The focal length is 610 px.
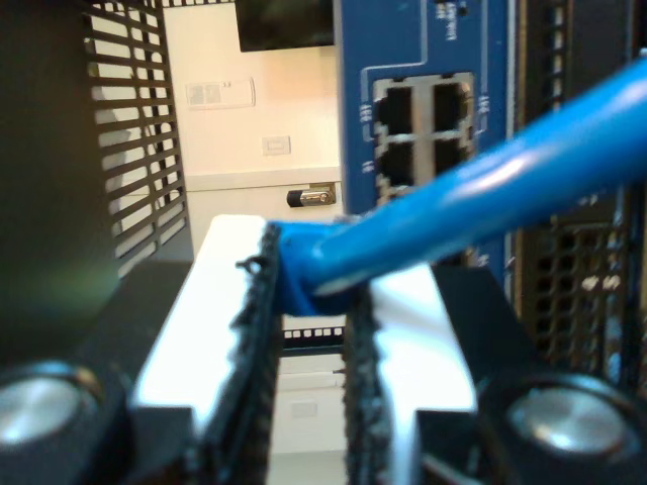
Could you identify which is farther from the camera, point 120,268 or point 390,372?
point 120,268

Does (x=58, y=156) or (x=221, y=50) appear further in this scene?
(x=221, y=50)

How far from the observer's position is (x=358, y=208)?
17.3 centimetres

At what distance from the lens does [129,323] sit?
7.7 cm

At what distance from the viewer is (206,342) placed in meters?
0.074

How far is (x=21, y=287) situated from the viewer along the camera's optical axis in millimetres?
294

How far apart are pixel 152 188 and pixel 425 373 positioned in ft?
1.433

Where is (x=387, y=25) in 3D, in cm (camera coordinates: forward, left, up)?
(16.1, -1.5, 5.6)

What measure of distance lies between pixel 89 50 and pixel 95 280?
0.456 ft

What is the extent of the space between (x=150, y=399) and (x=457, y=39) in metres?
0.129

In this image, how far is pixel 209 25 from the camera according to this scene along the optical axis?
2.751 metres

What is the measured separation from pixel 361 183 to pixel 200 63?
2.832 meters

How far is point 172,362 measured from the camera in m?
0.070

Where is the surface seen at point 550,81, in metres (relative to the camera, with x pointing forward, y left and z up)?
(0.153, -0.054, 0.039)

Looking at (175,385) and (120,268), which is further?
(120,268)

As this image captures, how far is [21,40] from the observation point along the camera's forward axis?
29.9 cm

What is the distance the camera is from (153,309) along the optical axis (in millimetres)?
80
